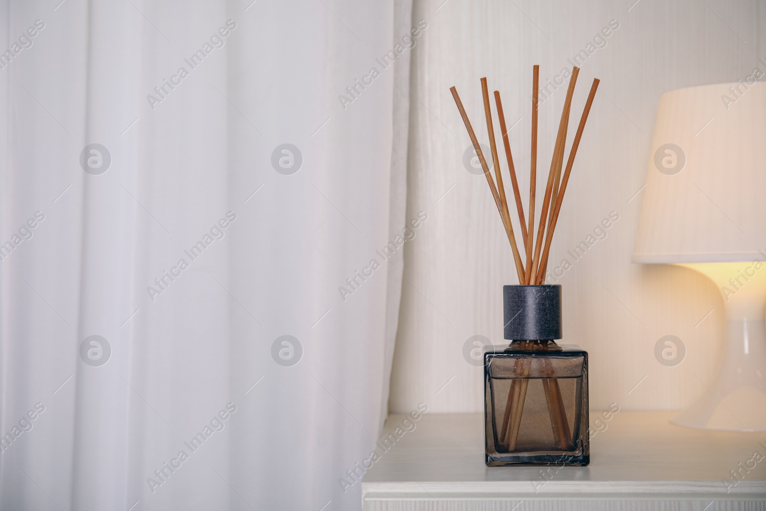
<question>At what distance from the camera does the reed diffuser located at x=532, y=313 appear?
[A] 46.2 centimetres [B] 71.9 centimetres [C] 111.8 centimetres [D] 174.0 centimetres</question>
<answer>A</answer>
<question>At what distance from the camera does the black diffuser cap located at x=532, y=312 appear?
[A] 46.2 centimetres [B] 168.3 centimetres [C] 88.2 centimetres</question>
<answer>A</answer>
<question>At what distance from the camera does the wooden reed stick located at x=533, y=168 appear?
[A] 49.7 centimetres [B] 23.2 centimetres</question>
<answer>A</answer>
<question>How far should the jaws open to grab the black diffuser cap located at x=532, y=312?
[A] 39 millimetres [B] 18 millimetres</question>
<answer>A</answer>
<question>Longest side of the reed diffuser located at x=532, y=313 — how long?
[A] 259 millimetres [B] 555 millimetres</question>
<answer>A</answer>
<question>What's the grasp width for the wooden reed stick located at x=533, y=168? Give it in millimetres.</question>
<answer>4 millimetres.</answer>
